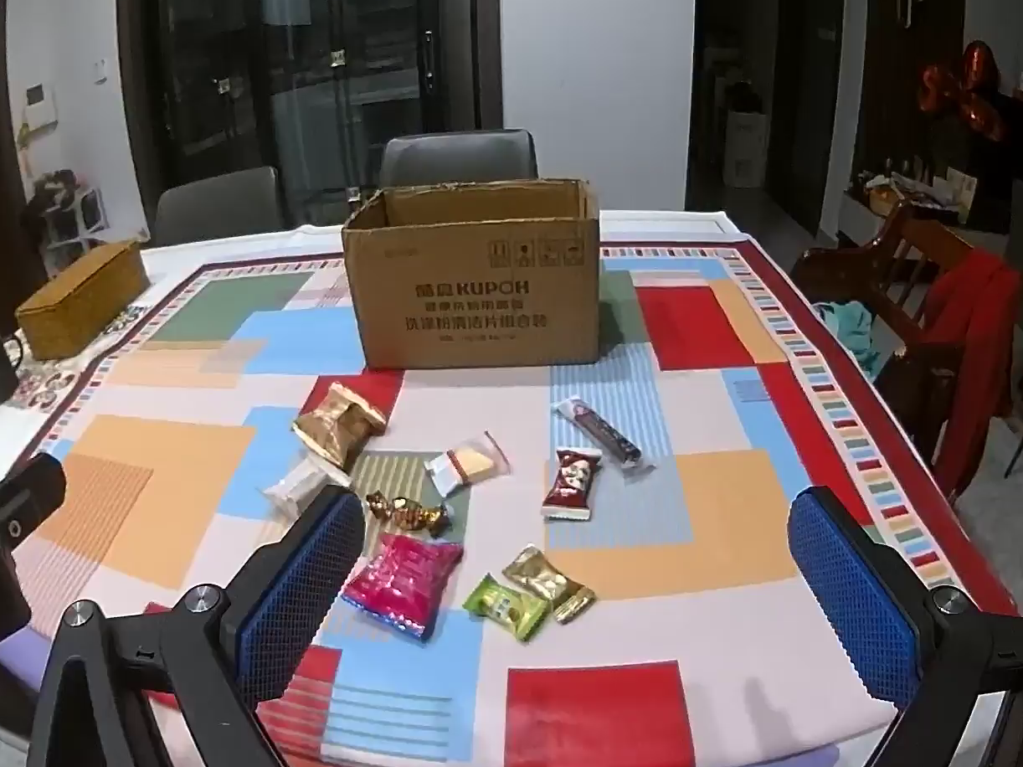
Of the red garment near column 971, row 304 and the pink packet near column 399, row 587, the camera is farther from the red garment.
Measured across, the cardboard box near column 483, row 274 comes to 22.7 cm.
The cardboard box near column 483, row 274 and the gold-brown packet near column 529, row 572 differ in depth, and the closer of them is the gold-brown packet.
